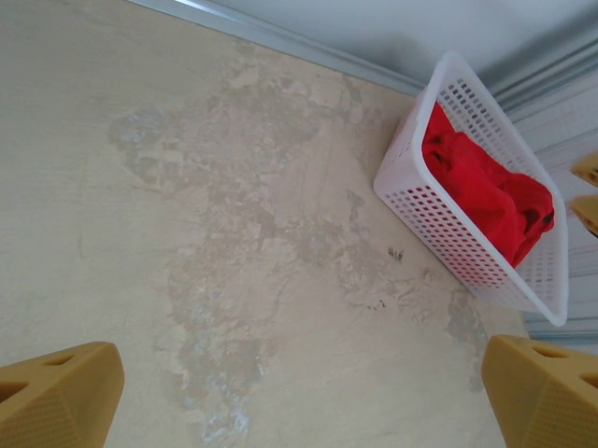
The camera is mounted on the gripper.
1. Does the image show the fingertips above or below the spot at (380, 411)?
above
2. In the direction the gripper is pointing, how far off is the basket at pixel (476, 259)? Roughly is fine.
33 cm
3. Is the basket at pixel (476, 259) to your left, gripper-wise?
no
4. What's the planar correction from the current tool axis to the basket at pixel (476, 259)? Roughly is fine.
right 23 cm / down 18 cm
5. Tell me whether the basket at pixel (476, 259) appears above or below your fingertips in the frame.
above
